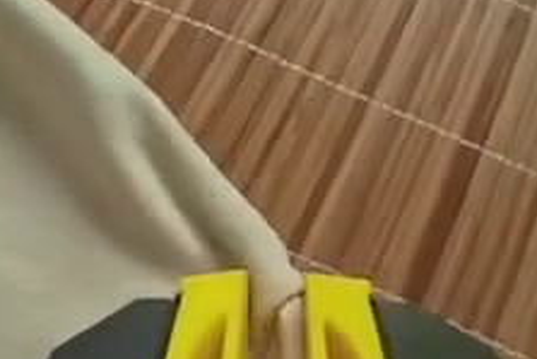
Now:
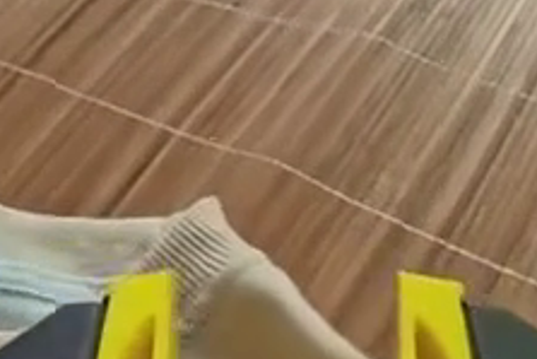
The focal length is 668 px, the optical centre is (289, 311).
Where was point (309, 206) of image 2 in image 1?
out of view
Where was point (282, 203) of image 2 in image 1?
out of view
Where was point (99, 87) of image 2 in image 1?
out of view
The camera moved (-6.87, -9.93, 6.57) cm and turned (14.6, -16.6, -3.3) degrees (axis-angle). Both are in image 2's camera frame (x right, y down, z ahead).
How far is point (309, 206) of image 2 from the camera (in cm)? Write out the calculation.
Same point in image 1: out of view, so can't triangulate
Estimated depth: about 19.2 cm
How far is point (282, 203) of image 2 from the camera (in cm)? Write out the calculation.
Same point in image 1: out of view, so can't triangulate
Estimated depth: about 19.4 cm
